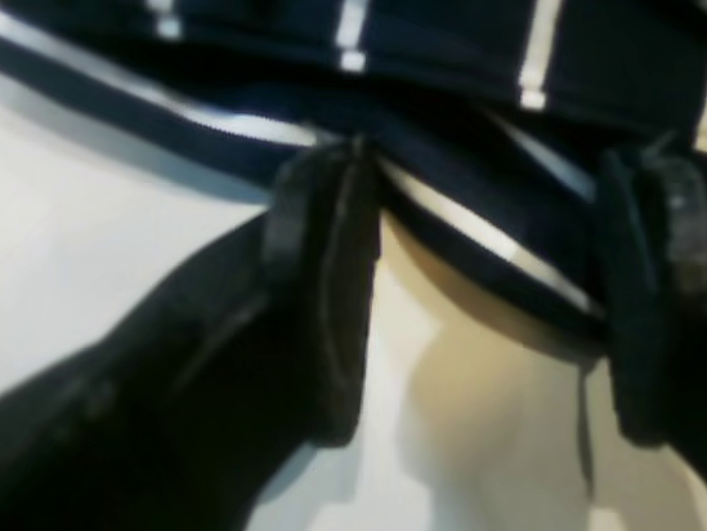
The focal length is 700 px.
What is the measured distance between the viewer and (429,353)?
0.12 metres

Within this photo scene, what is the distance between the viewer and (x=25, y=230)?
130 mm

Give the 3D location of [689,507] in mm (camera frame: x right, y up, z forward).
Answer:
(58, -42, 113)

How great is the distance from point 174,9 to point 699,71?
0.08 m

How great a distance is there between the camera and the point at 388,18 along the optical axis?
10.6 centimetres

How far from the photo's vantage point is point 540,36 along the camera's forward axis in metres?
0.10

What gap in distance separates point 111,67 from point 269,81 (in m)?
0.03

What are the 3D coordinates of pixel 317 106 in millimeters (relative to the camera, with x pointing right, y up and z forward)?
(-5, 26, 115)

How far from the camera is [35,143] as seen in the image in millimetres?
132

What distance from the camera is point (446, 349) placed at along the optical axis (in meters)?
0.12

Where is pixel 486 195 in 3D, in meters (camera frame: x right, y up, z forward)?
(0.021, 0.011, 0.110)

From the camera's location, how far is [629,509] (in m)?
0.11

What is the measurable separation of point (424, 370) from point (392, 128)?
0.136ft

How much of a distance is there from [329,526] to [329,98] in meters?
0.07

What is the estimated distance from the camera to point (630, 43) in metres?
0.10

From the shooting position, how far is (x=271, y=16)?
0.358 ft
